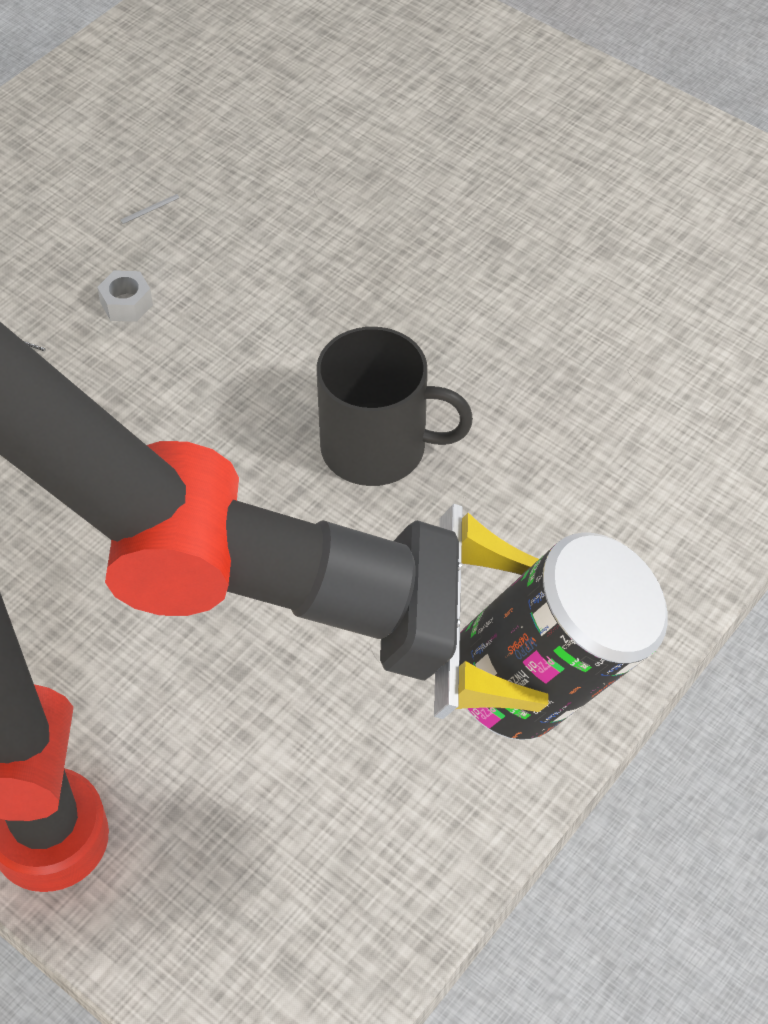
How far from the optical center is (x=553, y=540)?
1.253 m

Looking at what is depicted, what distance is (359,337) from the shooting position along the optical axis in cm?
126.0

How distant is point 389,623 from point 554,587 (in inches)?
3.32

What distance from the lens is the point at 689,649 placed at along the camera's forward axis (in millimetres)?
1198

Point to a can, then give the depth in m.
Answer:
(566, 630), 0.820 m

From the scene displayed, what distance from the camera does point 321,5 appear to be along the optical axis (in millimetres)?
1626

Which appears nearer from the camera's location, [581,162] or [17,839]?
[17,839]

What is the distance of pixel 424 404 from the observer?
1.248m

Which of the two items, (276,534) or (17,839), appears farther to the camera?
(17,839)

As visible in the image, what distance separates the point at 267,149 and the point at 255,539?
785 mm

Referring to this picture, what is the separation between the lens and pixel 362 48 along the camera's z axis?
62.52 inches

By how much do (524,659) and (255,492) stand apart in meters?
0.472

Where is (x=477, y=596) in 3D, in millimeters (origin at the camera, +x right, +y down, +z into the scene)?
(69, 63, 1224)

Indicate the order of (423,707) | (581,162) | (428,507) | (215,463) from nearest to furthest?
(215,463) < (423,707) < (428,507) < (581,162)

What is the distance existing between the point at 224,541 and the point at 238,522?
0.014 m

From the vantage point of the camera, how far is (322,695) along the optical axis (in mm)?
1175

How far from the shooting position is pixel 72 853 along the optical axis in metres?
1.067

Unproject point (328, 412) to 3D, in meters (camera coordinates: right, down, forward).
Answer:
(-0.041, -0.074, 1.234)
